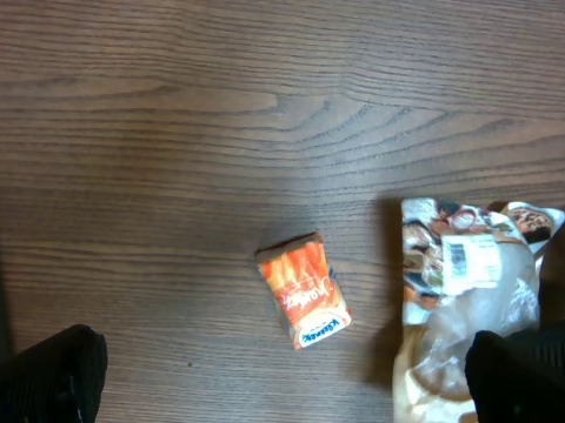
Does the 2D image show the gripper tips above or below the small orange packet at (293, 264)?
The gripper tips appear below the small orange packet at (293, 264) in the 2D image.
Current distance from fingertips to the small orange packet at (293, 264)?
7 inches away.
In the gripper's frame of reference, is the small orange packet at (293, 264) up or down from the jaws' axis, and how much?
Move 3 inches down.
